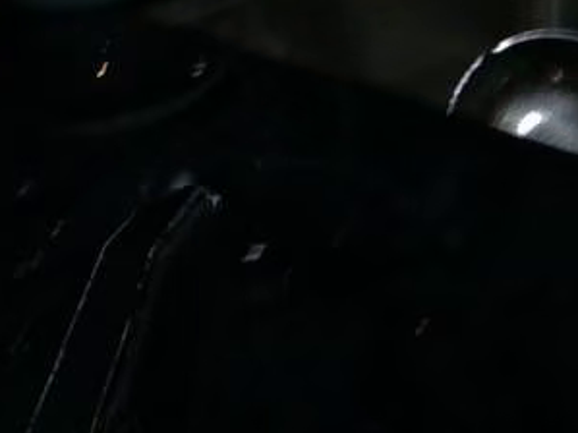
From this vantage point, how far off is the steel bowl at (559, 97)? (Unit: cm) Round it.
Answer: Approx. 64 centimetres
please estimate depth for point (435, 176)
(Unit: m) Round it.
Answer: Approx. 0.29 metres
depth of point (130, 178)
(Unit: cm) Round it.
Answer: Approx. 31 centimetres
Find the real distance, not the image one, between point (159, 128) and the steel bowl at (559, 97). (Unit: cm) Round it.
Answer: Approx. 41 centimetres
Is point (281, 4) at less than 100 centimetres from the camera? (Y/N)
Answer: Y
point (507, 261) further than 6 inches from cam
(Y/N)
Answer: Y
